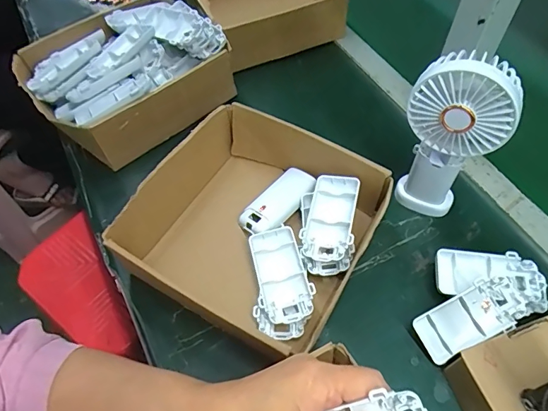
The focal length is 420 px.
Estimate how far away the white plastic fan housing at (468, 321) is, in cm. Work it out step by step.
Opposite edges: (423, 344), (518, 293)
Physical span ≈ 9.9 cm
Apparent span = √((518 − 423)² + (344 − 293)²) = 108 px
Depth = focal length × physical span / apparent span = 420 × 9.9 / 108 = 38.5 cm
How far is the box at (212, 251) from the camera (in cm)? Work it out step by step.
Opposite edges: (152, 169), (350, 276)
Physical span ≈ 22.9 cm
Apparent span = √((350 − 152)² + (276 − 169)²) = 225 px
Depth = focal length × physical span / apparent span = 420 × 22.9 / 225 = 42.7 cm
